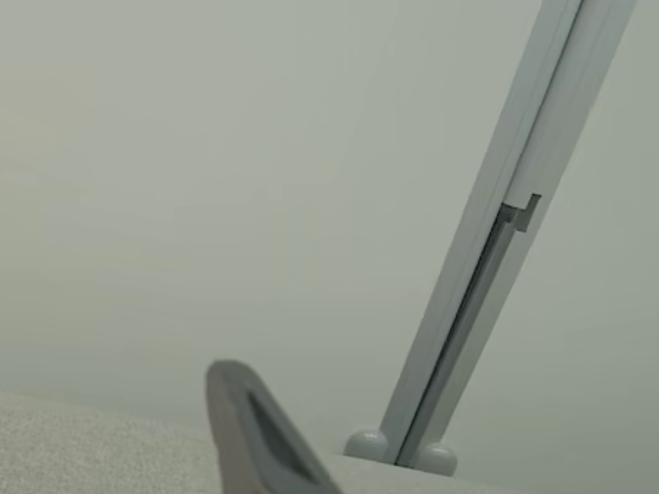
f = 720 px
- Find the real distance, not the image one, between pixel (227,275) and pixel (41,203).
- About 19.0 cm.
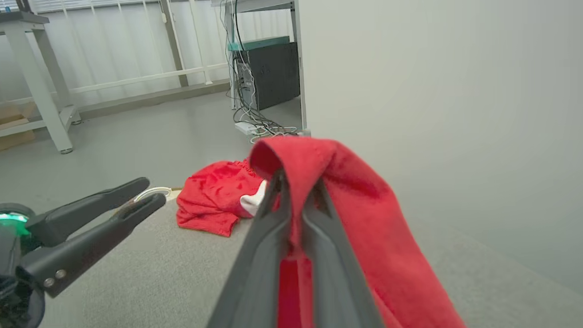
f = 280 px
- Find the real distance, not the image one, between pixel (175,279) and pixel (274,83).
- About 199.9 cm.
